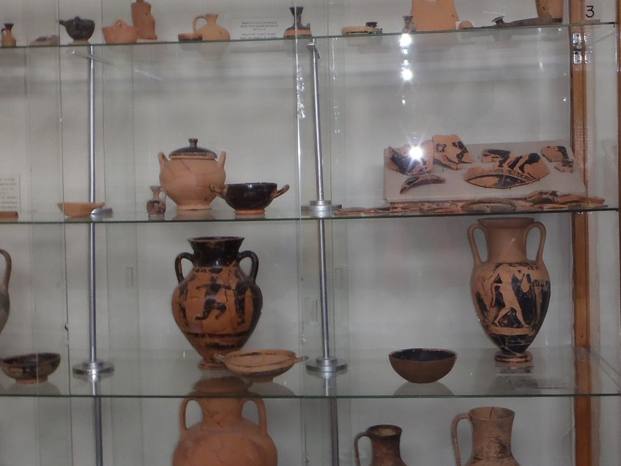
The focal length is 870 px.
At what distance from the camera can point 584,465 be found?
202 cm

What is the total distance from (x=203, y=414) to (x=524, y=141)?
0.95m

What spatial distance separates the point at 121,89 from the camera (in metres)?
2.05

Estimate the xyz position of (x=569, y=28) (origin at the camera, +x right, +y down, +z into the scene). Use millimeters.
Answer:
(565, -445, 1868)

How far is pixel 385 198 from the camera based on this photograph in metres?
1.93

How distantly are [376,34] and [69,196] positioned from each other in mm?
779

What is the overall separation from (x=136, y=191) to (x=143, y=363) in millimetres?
408

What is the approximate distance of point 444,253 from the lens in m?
2.04

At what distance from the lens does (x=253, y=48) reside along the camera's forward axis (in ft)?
6.51

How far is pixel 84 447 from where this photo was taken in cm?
212

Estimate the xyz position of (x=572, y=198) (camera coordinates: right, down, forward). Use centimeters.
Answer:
(55, -7, 183)

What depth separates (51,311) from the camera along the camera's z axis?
83.7 inches

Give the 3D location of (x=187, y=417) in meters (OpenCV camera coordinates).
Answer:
(-0.29, 0.43, 2.06)

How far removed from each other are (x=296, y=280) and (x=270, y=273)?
0.06 meters

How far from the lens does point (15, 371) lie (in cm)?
204

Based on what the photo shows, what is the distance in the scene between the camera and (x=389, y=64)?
195 centimetres

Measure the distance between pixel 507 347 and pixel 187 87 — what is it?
37.7 inches

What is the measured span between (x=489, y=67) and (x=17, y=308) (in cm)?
127
